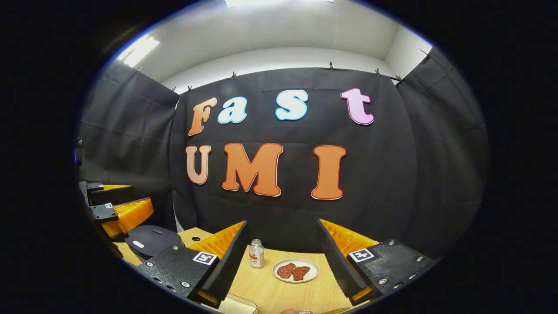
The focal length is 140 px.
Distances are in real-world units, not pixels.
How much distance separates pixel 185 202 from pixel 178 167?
38.1 cm

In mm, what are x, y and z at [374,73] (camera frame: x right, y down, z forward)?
(789, -826, 743)

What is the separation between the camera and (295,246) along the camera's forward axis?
0.705m

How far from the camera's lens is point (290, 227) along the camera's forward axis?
727 mm

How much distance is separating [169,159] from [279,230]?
117.7 cm

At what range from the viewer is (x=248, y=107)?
2.837ft

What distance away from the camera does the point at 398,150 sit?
62.6cm

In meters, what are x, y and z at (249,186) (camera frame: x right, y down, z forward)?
(-0.183, 0.174, 0.799)

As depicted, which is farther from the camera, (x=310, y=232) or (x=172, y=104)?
(x=172, y=104)

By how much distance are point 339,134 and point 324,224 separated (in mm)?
703

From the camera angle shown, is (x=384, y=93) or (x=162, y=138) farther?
(x=162, y=138)

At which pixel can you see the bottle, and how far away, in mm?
(256,252), 463 mm

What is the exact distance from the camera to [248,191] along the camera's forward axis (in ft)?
2.638

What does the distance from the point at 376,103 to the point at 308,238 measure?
105.8 cm

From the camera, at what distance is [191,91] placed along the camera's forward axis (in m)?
1.028

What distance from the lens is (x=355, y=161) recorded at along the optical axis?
68.9cm

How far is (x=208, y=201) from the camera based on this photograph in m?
0.884

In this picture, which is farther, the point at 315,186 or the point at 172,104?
the point at 172,104
